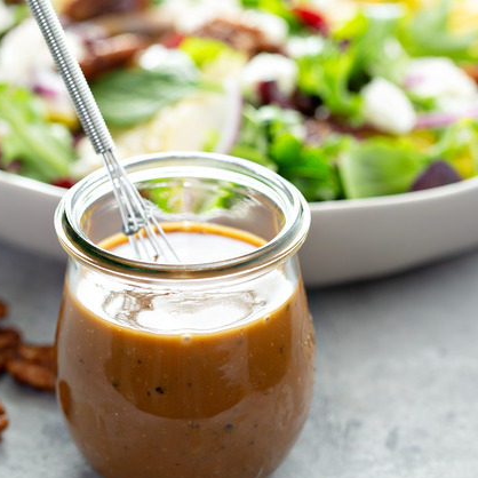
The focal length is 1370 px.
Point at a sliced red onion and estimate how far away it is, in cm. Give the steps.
Location: (230, 118)
Edges: (225, 153), (236, 82)
Span in the image = sqrt((236 - 225)^2 + (153 - 82)^2) = 72 px
True span: about 2.5 cm
Distance = focal length * true span / span in the image = 1370 * 2.5 / 72 = 47.6 cm
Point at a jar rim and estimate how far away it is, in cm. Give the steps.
Location: (168, 170)
Edges: (54, 221), (308, 212)
Span in the image = sqrt((308 - 54)^2 + (221 - 212)^2) = 254 px
True span: about 6.6 cm
Distance = focal length * true span / span in the image = 1370 * 6.6 / 254 = 35.6 cm
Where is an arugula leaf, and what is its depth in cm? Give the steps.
Location: (142, 92)
Edges: (98, 104), (199, 76)
Span in the image = sqrt((199 - 98)^2 + (104 - 76)^2) = 105 px
True span: about 3.7 cm
Distance = focal length * true span / span in the image = 1370 * 3.7 / 105 = 48.3 cm
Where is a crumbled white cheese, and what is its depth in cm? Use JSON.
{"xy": [472, 103], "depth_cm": 51.7}
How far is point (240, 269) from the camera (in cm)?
33.7
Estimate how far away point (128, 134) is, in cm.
48.1
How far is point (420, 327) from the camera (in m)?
0.442
